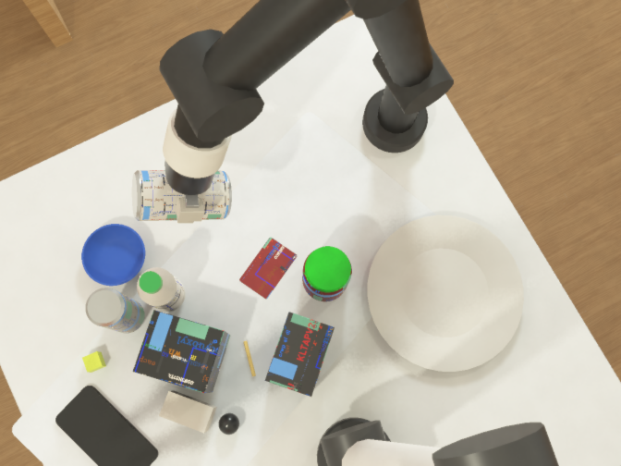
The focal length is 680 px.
**Question:** Which one's nearer, the phone seen at (104,432) or the box seen at (299,354)?
**Answer:** the box

**Question:** Which one's nearer, the jar seen at (326,274) or the spot at pixel (245,105)?
**Answer:** the spot at pixel (245,105)

**Question:** Which one's nearer, the spot at pixel (234,55) or the spot at pixel (495,290)?
**Answer:** the spot at pixel (234,55)

**Question:** Which one's nearer, the ball seen at (228,423) or the spot at pixel (119,18)?
**Answer:** the ball seen at (228,423)

